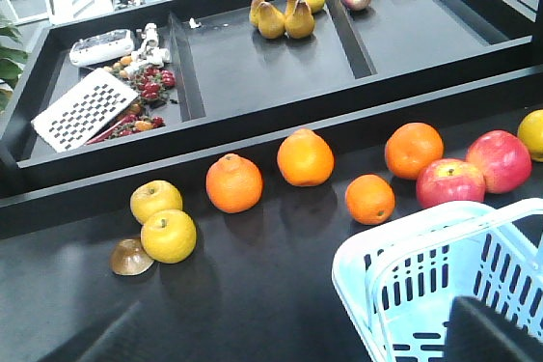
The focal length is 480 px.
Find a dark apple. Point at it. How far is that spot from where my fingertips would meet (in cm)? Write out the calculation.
Where the fingertips would meet: at (298, 331), depth ≈ 12.0 cm
Dark apple: at (448, 179), depth ≈ 66.1 cm
Forward = object depth - fingertip depth = 66.1 - 12.0 = 54.1 cm
Right of the fingertips ≈ 20.9 cm
Down from the fingertips ≈ -7.5 cm
Distance = √(forward² + right² + down²) = √(54.1² + 20.9² + (-7.5)²) = 58.5 cm
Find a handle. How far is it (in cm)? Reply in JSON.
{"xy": [532, 207], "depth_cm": 38.6}
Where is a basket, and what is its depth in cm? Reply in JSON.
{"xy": [438, 263], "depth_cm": 57.8}
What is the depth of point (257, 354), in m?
0.601
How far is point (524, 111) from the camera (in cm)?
86.9
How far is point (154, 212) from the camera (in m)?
0.748
